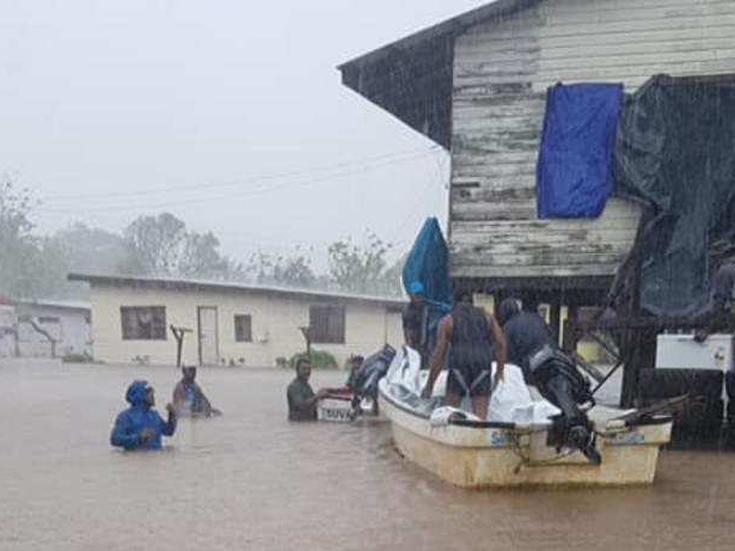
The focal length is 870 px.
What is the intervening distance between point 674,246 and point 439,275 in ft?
12.0

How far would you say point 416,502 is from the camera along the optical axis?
673cm

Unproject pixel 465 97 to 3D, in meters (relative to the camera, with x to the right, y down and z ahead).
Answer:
(1.16, -2.11, 10.38)

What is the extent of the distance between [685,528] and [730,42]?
5.94 m

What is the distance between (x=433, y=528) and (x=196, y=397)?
808 centimetres

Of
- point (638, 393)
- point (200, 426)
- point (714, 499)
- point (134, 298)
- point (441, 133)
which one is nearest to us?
point (714, 499)

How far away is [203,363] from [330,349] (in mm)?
4581

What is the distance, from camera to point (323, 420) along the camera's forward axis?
12817 millimetres

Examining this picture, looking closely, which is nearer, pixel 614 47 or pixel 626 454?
pixel 626 454

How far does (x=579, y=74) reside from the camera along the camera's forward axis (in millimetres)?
10034

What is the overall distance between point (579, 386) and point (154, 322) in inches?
1041

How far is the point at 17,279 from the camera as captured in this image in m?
64.1

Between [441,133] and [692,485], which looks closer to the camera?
[692,485]

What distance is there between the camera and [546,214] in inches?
396

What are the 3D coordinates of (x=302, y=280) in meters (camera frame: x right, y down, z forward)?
(-4.35, 0.32, 58.82)

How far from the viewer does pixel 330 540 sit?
566cm

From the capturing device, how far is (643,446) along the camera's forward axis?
278 inches

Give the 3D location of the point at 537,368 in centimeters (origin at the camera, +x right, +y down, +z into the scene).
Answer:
(141, 77, 728)

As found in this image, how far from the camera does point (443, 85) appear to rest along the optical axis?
1252 centimetres

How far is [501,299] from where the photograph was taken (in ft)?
35.5

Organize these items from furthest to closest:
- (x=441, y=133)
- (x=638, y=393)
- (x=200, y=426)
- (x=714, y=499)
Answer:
(x=441, y=133) → (x=200, y=426) → (x=638, y=393) → (x=714, y=499)

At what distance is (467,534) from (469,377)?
248 centimetres

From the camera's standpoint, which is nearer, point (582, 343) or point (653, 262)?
point (653, 262)
